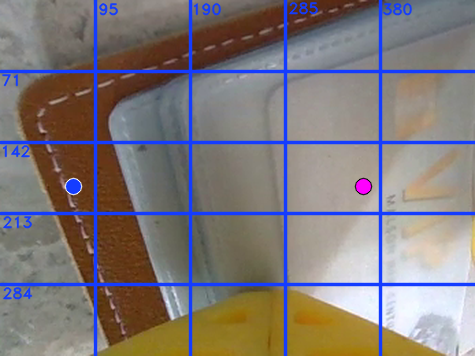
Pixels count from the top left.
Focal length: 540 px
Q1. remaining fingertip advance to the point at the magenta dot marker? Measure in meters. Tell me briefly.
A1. About 0.009 m along the axis.

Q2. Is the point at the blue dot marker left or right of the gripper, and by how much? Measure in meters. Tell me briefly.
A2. About 0.027 m left.

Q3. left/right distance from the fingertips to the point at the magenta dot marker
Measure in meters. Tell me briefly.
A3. I'd say 0.016 m right.

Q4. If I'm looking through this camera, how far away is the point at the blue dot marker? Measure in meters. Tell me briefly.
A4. Maybe 0.074 m.

